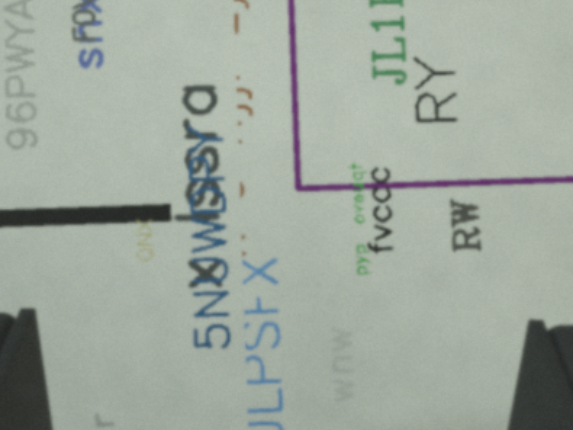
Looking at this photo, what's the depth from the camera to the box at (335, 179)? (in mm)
~153 millimeters.

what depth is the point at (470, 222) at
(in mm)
~153 millimeters.

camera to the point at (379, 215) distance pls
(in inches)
~6.0 inches.

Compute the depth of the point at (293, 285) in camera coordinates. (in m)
~0.152 meters.

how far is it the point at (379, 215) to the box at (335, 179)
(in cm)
~1.0 centimeters.

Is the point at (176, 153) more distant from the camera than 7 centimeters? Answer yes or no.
Yes.

